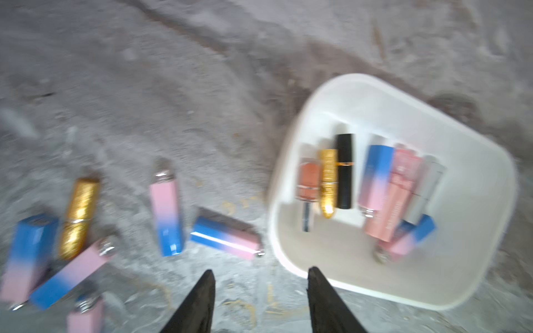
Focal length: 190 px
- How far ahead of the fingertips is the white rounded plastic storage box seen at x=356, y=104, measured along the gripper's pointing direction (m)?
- 0.134m.
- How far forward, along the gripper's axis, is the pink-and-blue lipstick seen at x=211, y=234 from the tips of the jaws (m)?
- 0.077m.
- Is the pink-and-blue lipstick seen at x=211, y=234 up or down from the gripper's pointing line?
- Down.
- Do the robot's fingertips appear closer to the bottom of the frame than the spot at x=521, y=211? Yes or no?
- Yes.
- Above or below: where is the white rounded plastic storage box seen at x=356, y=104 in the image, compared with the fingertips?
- Above.
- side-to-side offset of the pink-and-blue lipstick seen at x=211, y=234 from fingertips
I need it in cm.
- Left: 5.0cm.
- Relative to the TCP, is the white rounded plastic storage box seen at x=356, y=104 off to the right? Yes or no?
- Yes.
